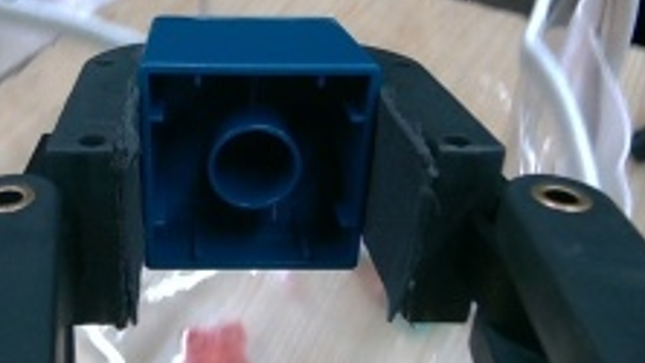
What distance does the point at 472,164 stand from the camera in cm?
8.4

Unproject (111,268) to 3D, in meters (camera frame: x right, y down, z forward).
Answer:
(-0.028, 0.012, 0.081)

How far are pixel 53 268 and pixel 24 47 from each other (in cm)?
24.1

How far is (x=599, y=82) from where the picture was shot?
0.822 ft

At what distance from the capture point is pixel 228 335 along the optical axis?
323mm

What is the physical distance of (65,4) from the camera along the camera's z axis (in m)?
0.29

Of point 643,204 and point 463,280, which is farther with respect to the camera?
point 643,204

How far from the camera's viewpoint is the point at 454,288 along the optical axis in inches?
3.64

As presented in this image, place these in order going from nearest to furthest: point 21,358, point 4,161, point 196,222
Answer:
point 21,358 < point 196,222 < point 4,161

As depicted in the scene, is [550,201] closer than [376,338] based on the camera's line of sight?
Yes

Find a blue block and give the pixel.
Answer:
(254, 146)

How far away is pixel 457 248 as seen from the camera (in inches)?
3.52

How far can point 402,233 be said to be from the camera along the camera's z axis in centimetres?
9.1

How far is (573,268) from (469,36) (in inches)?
19.04

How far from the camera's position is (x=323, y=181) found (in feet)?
0.35

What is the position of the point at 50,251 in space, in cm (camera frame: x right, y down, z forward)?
(-2.8, 0.7, 6.3)

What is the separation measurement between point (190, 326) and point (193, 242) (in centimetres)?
25.9
